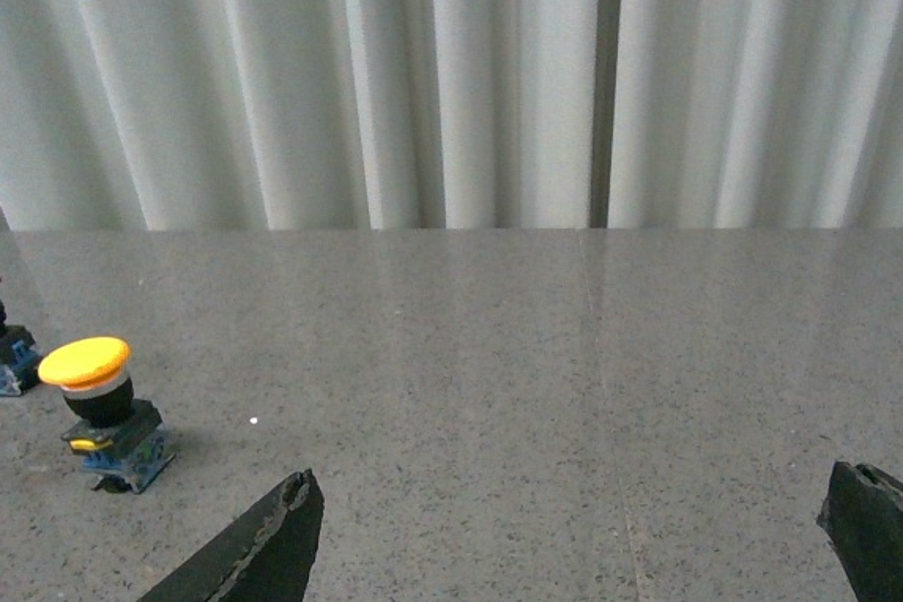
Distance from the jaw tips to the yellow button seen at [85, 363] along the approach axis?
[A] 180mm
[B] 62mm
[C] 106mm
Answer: [A] 180mm
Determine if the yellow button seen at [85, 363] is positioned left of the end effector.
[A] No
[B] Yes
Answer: [B] Yes
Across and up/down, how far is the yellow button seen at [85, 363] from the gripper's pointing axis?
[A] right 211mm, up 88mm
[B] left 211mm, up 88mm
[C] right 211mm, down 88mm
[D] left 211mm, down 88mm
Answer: [D] left 211mm, down 88mm
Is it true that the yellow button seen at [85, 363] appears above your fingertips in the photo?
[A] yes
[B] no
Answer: [A] yes
